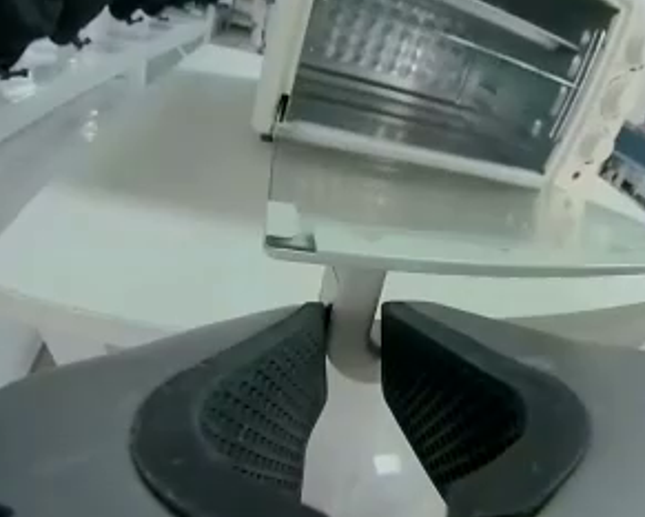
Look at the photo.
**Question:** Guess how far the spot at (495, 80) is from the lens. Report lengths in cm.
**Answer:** around 29.2cm

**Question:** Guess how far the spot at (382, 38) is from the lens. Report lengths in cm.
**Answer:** around 25.9cm

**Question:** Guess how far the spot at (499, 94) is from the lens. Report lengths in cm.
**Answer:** around 30.2cm

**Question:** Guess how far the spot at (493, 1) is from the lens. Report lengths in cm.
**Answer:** around 23.0cm

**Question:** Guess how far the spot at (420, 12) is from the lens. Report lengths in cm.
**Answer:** around 24.1cm

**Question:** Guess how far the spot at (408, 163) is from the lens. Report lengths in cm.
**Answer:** around 33.1cm

